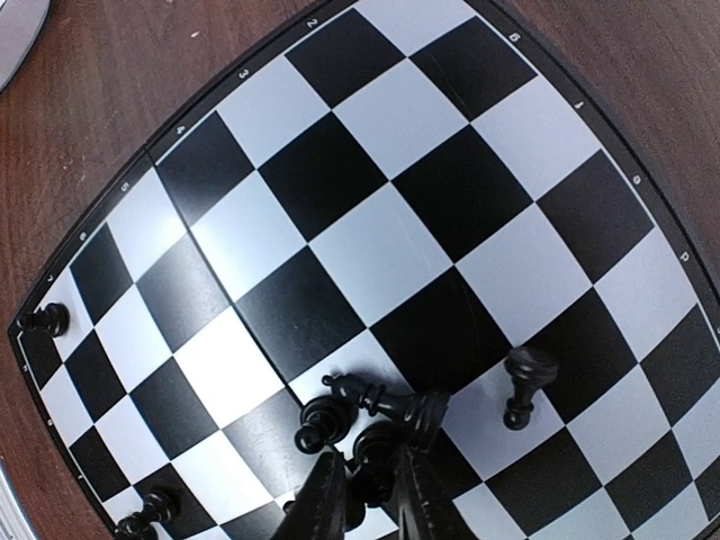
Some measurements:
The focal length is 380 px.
| estimated depth of pixel (x=335, y=443) | 11 cm. |
| distance camera to pixel (x=591, y=61) | 12 cm. |
| straight-line distance pixel (x=591, y=61) to pixel (x=128, y=219) | 19 cm. |
| viewer distance to pixel (x=128, y=219) | 13 cm. |
| depth to pixel (x=197, y=437) | 12 cm. |
| estimated depth of pixel (x=216, y=389) | 12 cm. |
| 3D dist pixel (x=197, y=437) to pixel (x=262, y=258) | 7 cm. |
| pixel (x=262, y=258) camera range | 12 cm. |
